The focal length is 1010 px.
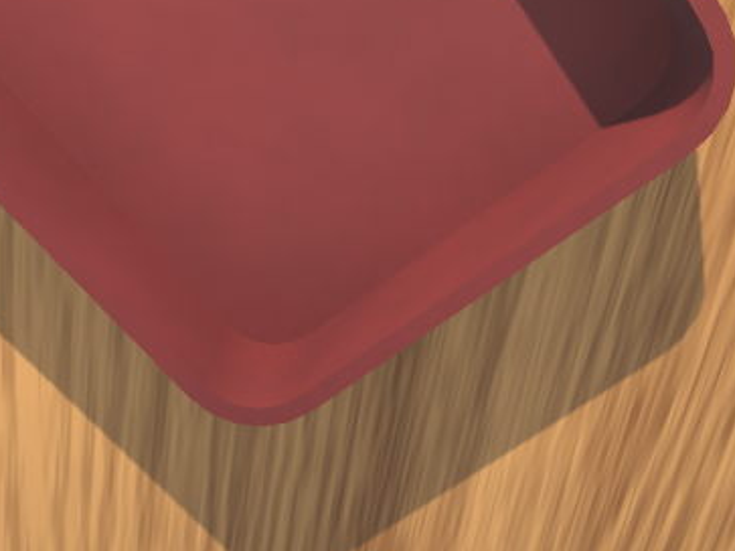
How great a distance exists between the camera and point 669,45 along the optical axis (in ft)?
1.077

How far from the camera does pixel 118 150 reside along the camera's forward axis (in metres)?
0.346

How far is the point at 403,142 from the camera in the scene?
34.2 centimetres

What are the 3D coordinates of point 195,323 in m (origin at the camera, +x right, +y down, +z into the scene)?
(-0.058, 0.017, 0.348)

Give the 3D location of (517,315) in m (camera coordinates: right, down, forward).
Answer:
(0.055, 0.015, 0.368)

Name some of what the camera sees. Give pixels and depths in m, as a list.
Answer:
- bin [268,82]: 0.336 m

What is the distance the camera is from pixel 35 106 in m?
0.341

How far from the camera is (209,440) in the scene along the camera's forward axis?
0.391 meters

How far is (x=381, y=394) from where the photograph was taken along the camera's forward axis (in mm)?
382

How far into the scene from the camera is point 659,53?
12.96 inches

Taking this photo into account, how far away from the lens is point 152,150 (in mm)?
346
